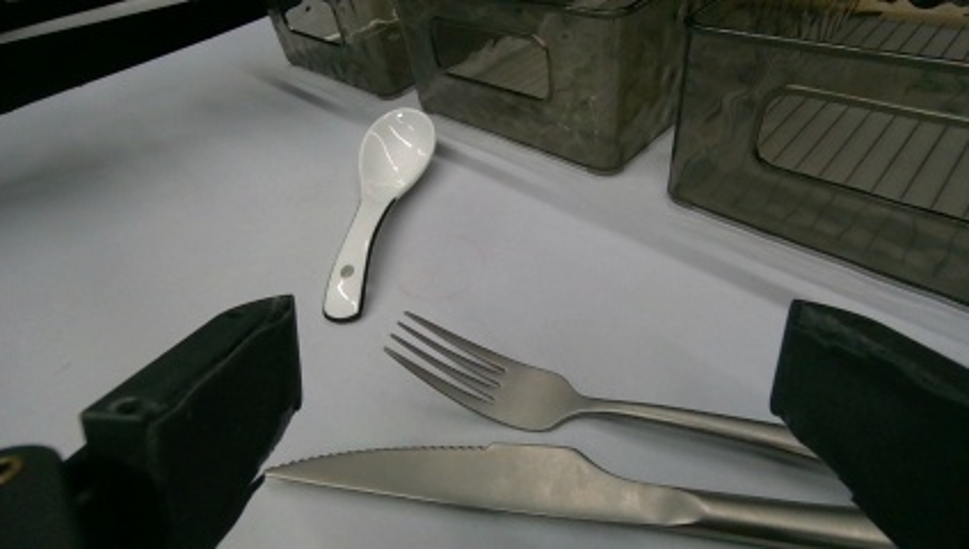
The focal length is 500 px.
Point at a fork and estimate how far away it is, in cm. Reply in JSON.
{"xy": [513, 392], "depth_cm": 16.5}
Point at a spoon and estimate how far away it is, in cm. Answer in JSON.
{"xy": [398, 140], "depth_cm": 26.7}
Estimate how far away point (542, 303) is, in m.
0.19
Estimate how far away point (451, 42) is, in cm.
27.7
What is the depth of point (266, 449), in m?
0.08
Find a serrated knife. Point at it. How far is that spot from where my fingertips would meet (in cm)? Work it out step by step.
Where the fingertips would meet: at (523, 303), depth ~ 11.2 cm
Serrated knife: at (526, 479), depth ~ 14.3 cm
Forward = object depth - fingertip depth = 14.3 - 11.2 = 3.1 cm
Right of the fingertips ~ 0.4 cm
Down from the fingertips ~ 5.3 cm
Distance = sqrt(forward**2 + right**2 + down**2) = sqrt(3.1**2 + 0.4**2 + 5.3**2) = 6.2 cm
